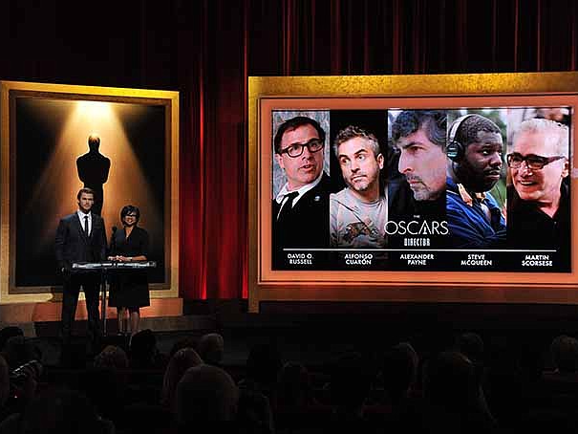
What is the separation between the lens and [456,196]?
945 cm

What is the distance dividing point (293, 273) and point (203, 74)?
2.38 m

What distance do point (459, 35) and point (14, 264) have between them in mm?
4896

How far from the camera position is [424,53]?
10.0 m

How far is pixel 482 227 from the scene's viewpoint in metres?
9.38

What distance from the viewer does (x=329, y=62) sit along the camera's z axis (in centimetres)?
1021

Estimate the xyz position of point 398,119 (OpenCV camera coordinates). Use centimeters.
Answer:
(107, -94, 955)

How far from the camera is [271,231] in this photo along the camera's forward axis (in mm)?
9729

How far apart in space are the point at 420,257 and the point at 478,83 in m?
1.76

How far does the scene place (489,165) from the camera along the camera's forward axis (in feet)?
30.8

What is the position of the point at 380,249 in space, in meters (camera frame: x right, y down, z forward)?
(0.89, 0.32, 9.52)

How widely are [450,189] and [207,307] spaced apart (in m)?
2.79

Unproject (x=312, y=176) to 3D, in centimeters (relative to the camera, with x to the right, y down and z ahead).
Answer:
(23, -40, 965)

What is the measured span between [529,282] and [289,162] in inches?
102

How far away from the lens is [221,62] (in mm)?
10391

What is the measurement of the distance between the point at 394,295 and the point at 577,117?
2.43 meters

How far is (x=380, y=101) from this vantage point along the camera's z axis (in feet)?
31.5

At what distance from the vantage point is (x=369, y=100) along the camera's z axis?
9617 millimetres
